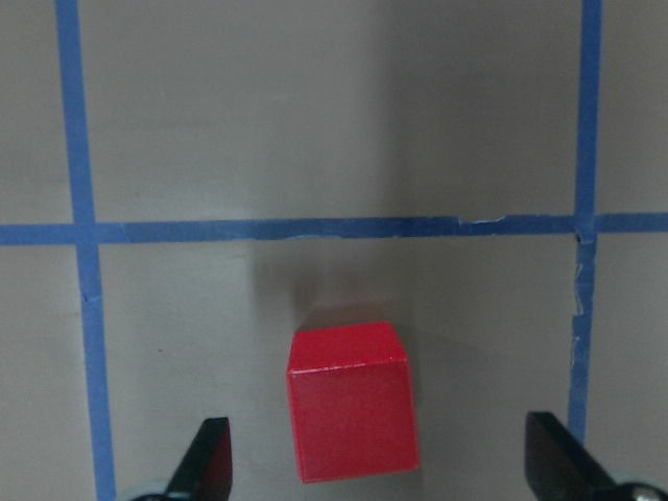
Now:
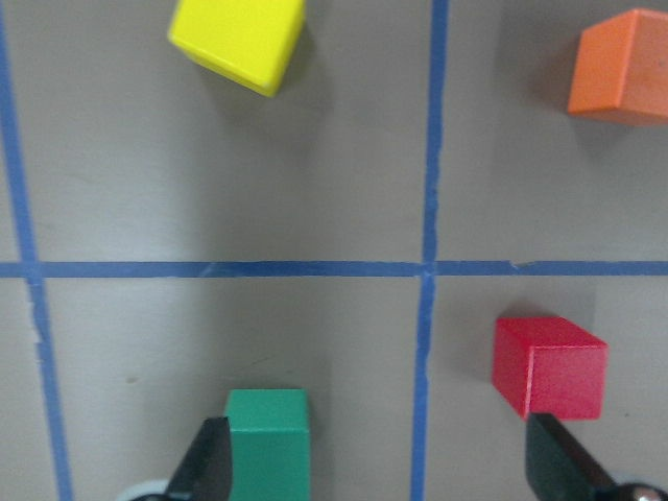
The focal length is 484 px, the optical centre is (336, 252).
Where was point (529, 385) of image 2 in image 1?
out of view
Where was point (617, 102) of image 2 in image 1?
out of view
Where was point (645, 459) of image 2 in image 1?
out of view
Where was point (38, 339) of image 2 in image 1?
[581, 311]
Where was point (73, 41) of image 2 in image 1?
out of view
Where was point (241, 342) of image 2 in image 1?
out of view
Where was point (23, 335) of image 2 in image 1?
[564, 306]
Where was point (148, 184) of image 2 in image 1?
out of view
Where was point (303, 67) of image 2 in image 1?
out of view
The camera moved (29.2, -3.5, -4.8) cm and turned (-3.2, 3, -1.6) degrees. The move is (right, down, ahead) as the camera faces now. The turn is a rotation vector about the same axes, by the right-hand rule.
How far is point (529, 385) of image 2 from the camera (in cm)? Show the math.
In image 1: out of view, so can't triangulate
Estimated depth ~ 28.2 cm
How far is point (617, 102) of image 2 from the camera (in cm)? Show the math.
In image 1: out of view, so can't triangulate
Estimated depth ~ 25.1 cm
